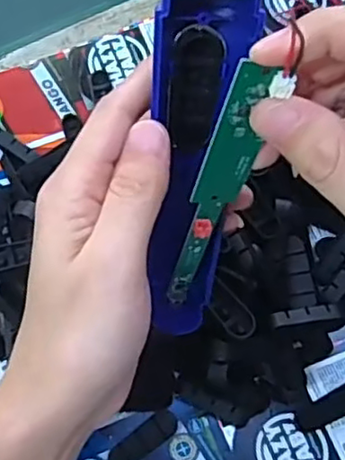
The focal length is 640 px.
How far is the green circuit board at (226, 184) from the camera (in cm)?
26.0
